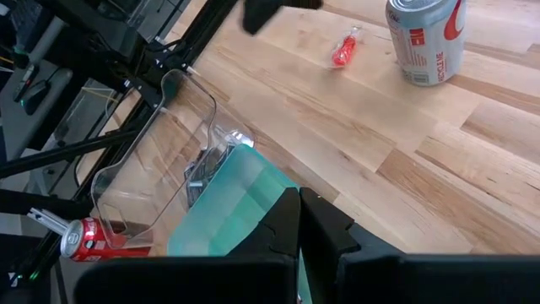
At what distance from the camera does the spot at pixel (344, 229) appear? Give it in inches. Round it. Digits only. 3
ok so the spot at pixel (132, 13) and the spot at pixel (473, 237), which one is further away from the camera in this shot spot at pixel (132, 13)
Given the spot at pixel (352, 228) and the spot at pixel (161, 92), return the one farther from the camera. spot at pixel (161, 92)
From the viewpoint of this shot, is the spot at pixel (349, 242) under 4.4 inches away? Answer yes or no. Yes
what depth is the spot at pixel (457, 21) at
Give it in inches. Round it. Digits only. 10
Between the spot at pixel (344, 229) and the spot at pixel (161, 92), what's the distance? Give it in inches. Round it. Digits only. 24
